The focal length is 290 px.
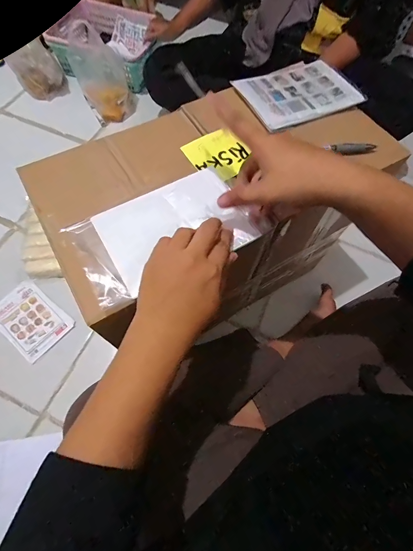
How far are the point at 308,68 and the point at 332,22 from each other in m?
0.468

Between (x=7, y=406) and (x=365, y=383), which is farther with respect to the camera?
(x=7, y=406)

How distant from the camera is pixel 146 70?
78.2 centimetres

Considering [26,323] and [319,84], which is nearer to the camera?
[319,84]

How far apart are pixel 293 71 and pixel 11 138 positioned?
31.30 inches

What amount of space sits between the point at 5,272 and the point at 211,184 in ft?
1.875

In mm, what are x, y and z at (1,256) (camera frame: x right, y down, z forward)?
(-479, -45, 675)

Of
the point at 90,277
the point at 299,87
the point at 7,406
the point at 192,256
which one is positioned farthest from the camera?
the point at 7,406

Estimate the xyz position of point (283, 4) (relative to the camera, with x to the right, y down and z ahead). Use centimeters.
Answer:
(18.7, -65.8, 70.2)

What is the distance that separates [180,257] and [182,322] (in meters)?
0.055

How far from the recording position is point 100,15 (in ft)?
3.125

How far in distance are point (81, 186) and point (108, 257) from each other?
0.111 m

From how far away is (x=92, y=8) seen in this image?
0.937 m

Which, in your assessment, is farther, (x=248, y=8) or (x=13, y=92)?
(x=13, y=92)

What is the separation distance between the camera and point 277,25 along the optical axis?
72.3 centimetres

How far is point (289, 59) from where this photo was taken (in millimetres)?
767

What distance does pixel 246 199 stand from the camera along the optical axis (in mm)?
272

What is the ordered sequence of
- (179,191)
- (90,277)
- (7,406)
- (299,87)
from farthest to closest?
(7,406)
(299,87)
(179,191)
(90,277)

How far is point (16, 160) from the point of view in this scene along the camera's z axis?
811 mm

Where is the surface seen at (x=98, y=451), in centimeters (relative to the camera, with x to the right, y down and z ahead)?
(-7.6, 12.3, 20.3)

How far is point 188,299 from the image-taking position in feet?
0.784

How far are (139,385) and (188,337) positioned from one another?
0.167ft

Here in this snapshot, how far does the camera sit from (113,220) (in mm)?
313
